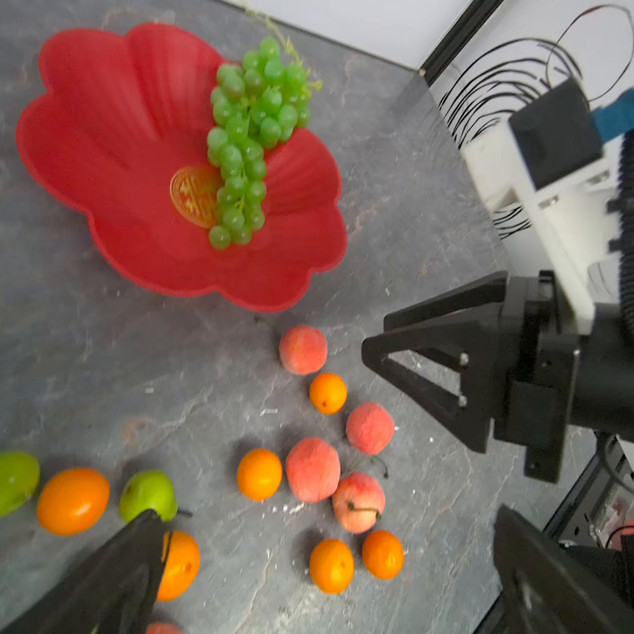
quick one: x, y, z of the peach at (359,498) from the camera in meters? axes x right, y down, z forward.
Answer: (0.024, 0.129, 0.276)
Locate the green apple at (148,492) in 3D relative to the camera. Output x, y, z in meters, where the axes are x right, y down, z forward.
Answer: (-0.107, 0.095, 0.210)
Relative to the camera, what is the 3D location of the gold emblem? Give three values in meters along the axes x right, y down, z forward.
Answer: (-0.124, -0.120, 0.327)
